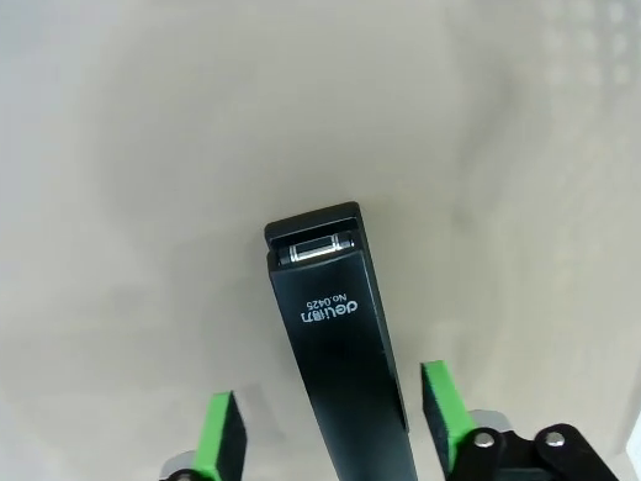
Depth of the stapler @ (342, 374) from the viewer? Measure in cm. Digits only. 13.5
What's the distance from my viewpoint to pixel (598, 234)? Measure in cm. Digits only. 17.1
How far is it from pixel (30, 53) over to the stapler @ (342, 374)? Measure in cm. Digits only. 14.1
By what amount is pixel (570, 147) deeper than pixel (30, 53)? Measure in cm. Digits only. 4.4
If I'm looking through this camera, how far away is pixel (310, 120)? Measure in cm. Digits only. 13.4
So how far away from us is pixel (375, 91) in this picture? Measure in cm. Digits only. 13.3
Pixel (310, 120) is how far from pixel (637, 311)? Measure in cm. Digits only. 19.4
